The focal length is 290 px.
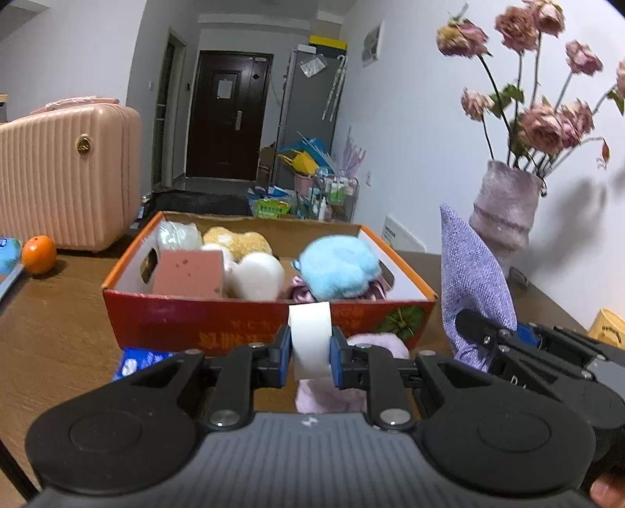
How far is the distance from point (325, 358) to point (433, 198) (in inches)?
44.17

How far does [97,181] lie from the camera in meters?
0.323

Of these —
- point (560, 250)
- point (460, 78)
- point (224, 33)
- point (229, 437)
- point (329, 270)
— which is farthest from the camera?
point (224, 33)

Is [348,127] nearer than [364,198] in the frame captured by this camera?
No

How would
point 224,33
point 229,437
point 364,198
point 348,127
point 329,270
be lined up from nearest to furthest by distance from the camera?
point 229,437 < point 329,270 < point 364,198 < point 348,127 < point 224,33

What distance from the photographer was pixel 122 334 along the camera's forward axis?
22.6 cm

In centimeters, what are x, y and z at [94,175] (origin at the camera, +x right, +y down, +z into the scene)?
(-30.8, -12.2, 31.8)

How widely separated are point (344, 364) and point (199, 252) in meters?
0.245

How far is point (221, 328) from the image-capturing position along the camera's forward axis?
0.792ft

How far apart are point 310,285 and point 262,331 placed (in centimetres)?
7.3

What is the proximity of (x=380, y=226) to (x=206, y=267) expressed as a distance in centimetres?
141.6

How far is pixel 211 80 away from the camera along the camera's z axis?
3704 mm

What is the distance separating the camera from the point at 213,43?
3.384 meters

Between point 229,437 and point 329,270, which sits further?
point 329,270

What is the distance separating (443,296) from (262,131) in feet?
15.157

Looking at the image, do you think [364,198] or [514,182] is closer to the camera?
[514,182]

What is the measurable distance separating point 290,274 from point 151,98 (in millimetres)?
3150

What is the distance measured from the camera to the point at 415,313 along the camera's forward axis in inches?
11.18

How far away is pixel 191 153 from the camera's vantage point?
4.204m

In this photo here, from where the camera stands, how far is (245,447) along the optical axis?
0.049 meters

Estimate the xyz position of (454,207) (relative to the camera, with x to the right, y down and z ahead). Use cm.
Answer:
(52.2, -19.4, 96.2)

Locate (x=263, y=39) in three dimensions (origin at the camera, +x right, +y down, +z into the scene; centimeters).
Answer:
(-72.4, -338.2, 348.6)

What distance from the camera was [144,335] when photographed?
0.230 m
